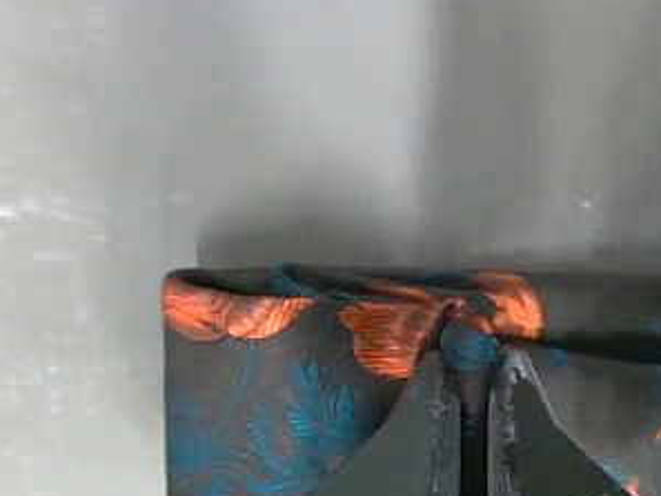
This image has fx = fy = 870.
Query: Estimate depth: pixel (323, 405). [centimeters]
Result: About 14.0 centimeters
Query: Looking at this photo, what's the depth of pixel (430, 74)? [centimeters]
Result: About 15.8 centimeters
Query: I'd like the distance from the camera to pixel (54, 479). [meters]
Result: About 0.177 meters
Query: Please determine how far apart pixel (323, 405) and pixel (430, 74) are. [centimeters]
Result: About 6.3 centimeters
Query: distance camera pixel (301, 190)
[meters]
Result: About 0.163 meters
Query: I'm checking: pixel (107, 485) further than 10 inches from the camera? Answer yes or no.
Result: No
